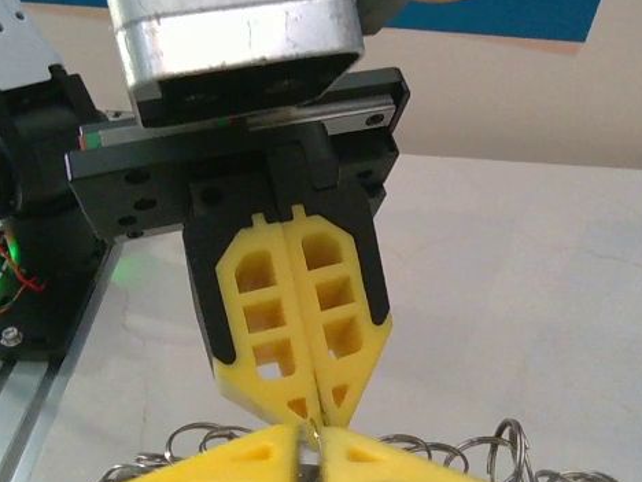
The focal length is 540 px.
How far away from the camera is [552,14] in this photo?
63.9 centimetres

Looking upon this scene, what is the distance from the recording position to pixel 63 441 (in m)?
0.305

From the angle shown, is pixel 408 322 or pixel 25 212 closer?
pixel 25 212

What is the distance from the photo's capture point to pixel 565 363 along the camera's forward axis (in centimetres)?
39.8

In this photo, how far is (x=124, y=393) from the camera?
33.6 cm

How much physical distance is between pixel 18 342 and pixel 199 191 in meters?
0.280

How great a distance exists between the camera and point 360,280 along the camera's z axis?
0.484ft

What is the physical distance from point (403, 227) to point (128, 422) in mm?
312

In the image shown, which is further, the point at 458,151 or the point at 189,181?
the point at 458,151

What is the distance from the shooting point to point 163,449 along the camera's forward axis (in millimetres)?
308

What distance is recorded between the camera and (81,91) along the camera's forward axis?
0.352m

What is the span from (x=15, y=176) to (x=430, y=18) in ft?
1.602

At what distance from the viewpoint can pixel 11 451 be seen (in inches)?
11.73

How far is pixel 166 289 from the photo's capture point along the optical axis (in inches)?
16.57

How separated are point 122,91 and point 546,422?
58.7 centimetres

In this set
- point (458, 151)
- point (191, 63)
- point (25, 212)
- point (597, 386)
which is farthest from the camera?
point (458, 151)

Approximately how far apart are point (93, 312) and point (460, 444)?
0.892ft

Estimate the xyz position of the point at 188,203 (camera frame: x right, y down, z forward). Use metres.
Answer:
(-0.039, -0.011, 0.159)

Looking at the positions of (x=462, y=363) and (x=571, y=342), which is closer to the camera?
(x=462, y=363)

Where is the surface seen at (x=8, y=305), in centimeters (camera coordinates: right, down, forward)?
(-22.4, 4.6, 37.5)

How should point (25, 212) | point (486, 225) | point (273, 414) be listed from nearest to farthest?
point (273, 414) → point (25, 212) → point (486, 225)

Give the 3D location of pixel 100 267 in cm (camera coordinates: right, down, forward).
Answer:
(-17.8, 2.1, 42.7)

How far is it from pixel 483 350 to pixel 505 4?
0.429 meters
